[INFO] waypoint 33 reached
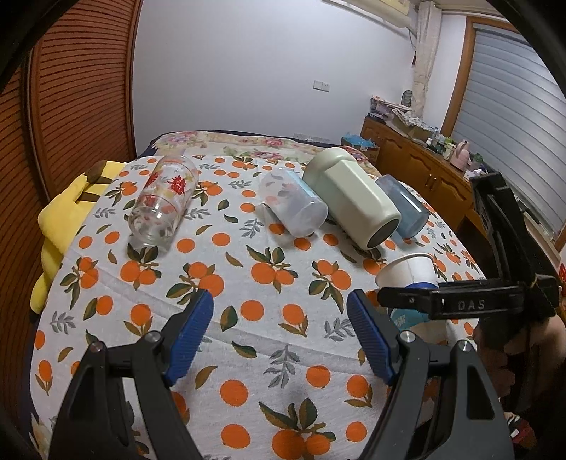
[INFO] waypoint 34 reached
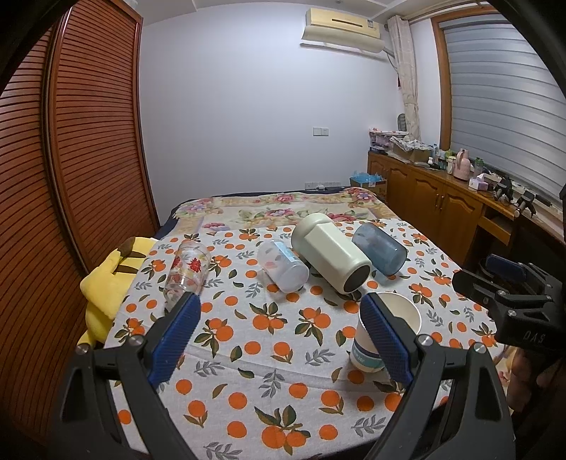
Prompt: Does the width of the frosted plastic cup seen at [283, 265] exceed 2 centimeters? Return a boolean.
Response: True

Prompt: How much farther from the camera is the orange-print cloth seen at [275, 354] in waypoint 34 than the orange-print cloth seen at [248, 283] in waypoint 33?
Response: 3.7 centimeters.

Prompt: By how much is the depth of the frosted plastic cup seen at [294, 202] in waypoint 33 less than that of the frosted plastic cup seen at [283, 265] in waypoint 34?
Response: 7.9 centimeters.

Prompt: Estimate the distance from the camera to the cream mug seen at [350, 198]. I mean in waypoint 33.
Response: Approximately 25.1 centimeters.

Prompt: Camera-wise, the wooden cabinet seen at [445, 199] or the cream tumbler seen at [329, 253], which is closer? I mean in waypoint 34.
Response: The cream tumbler.

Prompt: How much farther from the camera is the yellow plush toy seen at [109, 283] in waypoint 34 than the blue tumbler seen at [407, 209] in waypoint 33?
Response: 13.9 centimeters.

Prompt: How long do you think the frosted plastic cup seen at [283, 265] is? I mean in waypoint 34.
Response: Approximately 9.9 centimeters.

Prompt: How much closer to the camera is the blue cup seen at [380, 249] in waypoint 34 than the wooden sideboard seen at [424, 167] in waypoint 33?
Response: 99.7 centimeters.

